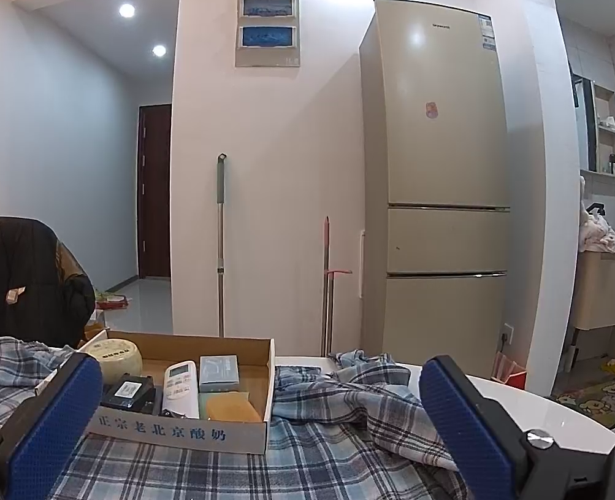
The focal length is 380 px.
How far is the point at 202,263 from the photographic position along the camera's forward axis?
178.8 centimetres

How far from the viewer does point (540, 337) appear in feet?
4.909

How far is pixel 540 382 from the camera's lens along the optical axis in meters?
1.533

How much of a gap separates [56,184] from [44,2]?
1.482 meters

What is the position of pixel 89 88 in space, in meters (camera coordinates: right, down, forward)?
(-2.020, -1.551, 2.903)

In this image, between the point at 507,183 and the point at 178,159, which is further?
the point at 178,159

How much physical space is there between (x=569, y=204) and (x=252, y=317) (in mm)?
1629

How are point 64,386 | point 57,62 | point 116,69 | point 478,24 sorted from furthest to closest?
point 116,69 > point 57,62 > point 478,24 > point 64,386

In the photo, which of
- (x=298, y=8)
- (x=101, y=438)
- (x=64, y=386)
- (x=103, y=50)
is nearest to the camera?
(x=64, y=386)

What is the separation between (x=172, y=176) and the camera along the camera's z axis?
174.3 cm

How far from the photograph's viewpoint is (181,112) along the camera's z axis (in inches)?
67.42

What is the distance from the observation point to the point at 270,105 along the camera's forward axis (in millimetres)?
1733

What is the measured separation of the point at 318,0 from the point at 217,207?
1.224 meters

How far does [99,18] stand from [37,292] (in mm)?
2331

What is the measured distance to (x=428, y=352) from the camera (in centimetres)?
139.8

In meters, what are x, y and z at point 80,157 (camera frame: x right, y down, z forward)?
(-2.029, -0.844, 2.891)

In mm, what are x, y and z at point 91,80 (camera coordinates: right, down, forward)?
(-2027, -1650, 2924)

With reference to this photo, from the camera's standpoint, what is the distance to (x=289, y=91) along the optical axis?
1.730 meters

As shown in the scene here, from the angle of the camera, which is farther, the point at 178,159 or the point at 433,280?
the point at 178,159

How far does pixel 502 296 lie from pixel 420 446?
130.8cm

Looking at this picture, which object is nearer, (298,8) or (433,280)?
(433,280)

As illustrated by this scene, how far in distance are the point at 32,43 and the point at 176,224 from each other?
193.1 centimetres

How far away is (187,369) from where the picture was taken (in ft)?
1.382
